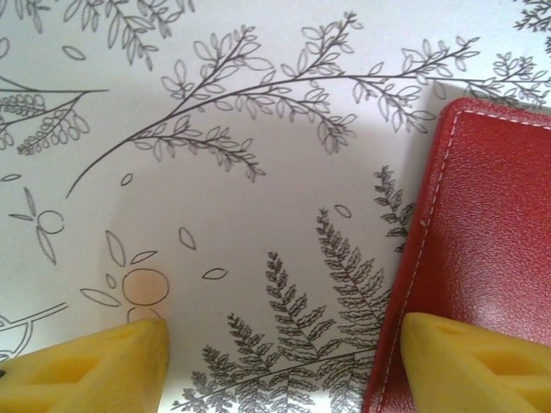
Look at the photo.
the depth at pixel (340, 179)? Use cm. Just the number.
9.0
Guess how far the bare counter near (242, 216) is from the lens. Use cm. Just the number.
9.1
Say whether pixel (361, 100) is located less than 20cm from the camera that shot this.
yes
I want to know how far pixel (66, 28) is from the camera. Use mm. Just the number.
83
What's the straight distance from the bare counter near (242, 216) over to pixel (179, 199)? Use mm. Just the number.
17
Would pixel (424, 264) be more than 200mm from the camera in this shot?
no
